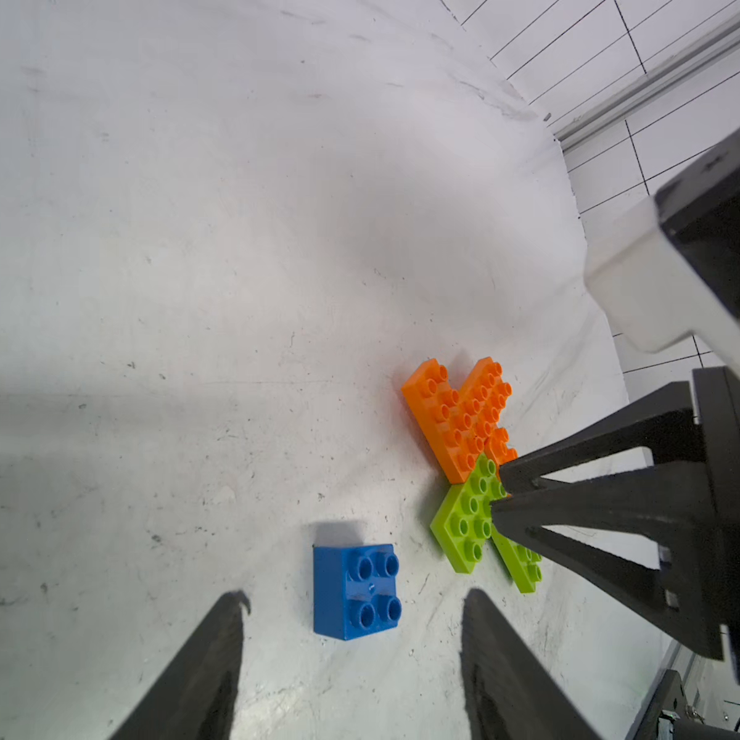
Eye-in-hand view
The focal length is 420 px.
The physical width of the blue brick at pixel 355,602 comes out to 36 mm.
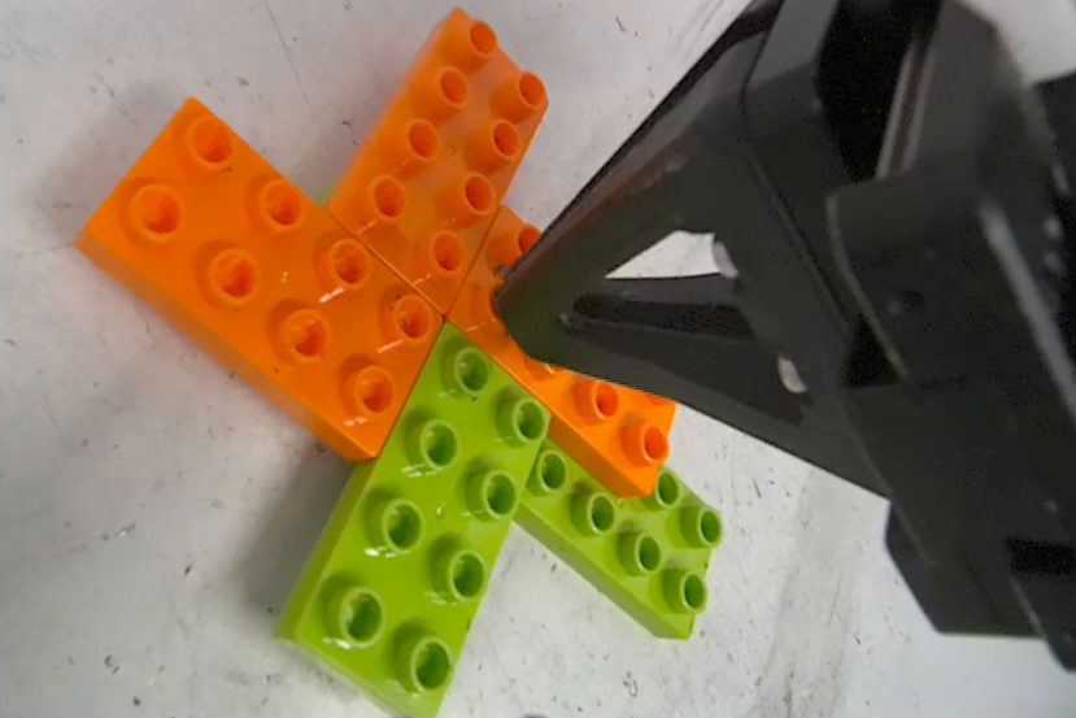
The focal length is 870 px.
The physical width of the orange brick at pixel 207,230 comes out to 31 mm.
